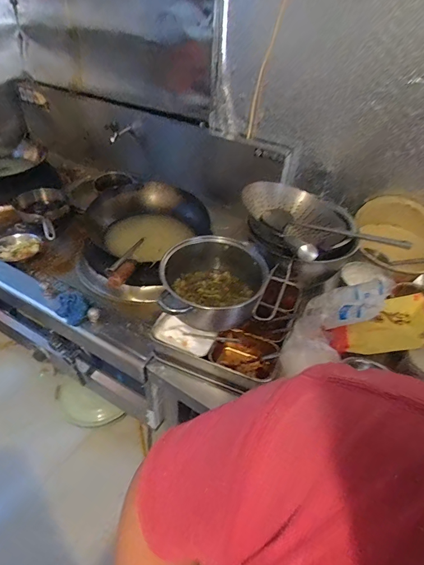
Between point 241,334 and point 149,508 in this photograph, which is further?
point 241,334

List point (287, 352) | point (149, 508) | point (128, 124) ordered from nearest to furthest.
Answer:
point (149, 508)
point (287, 352)
point (128, 124)

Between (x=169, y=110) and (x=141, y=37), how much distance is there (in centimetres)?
24.8

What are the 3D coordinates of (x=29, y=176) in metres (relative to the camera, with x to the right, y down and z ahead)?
(-0.735, -0.425, 1.392)

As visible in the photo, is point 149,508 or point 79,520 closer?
point 149,508

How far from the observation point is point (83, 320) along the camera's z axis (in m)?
0.845

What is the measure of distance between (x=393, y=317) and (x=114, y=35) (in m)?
1.340

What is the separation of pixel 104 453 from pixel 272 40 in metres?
1.465

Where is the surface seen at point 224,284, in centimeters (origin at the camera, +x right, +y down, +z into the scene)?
(3.1, 0.5, 84.0)

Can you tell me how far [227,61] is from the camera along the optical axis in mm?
1096

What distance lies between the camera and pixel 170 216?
1.144m

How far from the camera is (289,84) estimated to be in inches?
40.37

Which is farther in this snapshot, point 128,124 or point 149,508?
point 128,124

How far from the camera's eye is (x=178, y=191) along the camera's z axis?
3.768 ft

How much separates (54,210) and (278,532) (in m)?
1.273

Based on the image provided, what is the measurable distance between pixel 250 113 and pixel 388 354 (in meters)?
0.874

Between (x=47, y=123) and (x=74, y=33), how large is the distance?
389 millimetres

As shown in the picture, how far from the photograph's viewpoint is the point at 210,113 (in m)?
1.238

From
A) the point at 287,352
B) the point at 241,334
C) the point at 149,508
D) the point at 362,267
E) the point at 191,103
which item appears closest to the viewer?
the point at 149,508

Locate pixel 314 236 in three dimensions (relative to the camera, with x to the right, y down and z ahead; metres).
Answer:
(0.285, -0.127, 0.964)

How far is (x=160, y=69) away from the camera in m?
1.264

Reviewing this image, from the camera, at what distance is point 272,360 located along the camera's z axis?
76.4 centimetres

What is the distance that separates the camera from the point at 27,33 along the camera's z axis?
1495mm
